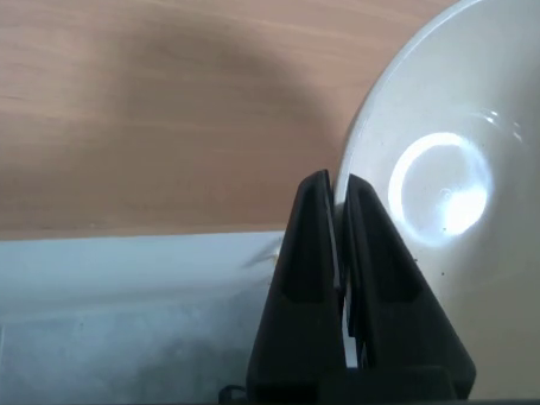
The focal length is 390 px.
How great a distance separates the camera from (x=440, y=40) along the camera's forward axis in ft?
0.404

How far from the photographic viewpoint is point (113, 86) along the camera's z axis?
0.191 m

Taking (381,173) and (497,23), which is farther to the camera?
(381,173)

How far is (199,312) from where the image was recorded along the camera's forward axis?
93.2cm

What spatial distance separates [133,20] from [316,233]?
17.5 centimetres

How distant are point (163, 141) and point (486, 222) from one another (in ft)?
0.510

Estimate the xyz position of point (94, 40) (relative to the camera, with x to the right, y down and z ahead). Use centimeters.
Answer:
(-8.5, -7.9, 19.7)

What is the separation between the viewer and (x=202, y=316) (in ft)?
3.049

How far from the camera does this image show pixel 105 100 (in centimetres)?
18.7

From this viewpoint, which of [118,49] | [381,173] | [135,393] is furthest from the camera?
[135,393]

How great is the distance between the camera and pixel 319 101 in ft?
0.762

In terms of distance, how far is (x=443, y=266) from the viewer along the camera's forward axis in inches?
6.54

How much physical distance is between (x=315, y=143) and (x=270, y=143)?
0.028 metres

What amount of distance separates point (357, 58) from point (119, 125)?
6.37 inches

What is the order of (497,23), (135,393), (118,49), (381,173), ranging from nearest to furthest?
1. (497,23)
2. (381,173)
3. (118,49)
4. (135,393)

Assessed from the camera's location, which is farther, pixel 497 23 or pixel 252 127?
pixel 252 127

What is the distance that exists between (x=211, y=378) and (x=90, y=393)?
0.245 metres

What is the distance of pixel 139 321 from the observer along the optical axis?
885 millimetres

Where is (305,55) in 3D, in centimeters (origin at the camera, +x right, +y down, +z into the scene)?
(2.3, -9.3, 24.3)

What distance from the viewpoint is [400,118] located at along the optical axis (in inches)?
5.76

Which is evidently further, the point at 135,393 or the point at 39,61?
the point at 135,393

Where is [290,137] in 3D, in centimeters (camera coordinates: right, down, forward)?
(1.2, -3.6, 21.5)
